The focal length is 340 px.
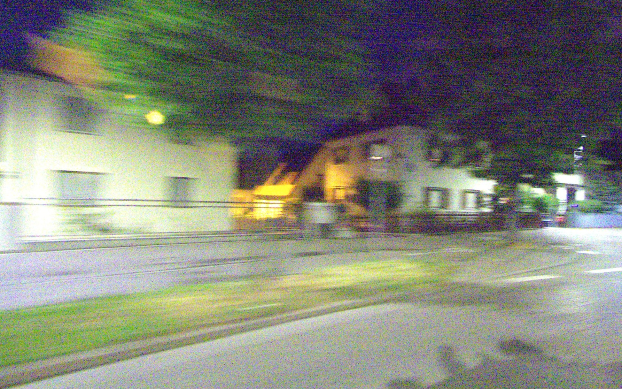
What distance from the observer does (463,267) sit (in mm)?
7527

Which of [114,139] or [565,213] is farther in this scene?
[565,213]

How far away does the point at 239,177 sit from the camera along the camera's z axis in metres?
55.3

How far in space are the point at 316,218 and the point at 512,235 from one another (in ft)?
24.0

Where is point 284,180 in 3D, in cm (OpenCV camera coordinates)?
(-287, -147, 3675)

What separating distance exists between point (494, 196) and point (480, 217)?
2450 millimetres

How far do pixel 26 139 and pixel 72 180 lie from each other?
2.03m

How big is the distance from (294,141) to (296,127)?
314 mm

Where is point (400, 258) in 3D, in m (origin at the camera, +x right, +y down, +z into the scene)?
(2.04, 1.40, 7.74)

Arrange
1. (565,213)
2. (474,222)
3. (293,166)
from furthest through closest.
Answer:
(293,166) > (565,213) > (474,222)

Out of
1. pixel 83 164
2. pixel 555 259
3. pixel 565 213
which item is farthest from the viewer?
pixel 565 213

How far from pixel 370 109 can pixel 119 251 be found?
649cm

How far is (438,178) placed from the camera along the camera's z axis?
883 inches

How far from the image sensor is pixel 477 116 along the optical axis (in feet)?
42.1

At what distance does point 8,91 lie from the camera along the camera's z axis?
41.5 ft

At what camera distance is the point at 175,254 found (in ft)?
26.1

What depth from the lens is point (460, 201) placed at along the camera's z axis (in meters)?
23.6

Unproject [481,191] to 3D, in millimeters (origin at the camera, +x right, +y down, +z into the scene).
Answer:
(12419, -184, 24811)

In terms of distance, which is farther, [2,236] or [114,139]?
[114,139]

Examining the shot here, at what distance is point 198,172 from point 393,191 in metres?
10.2

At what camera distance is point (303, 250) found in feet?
29.5

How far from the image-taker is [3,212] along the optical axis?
781 cm

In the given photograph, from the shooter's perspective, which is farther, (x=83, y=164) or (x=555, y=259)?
(x=83, y=164)
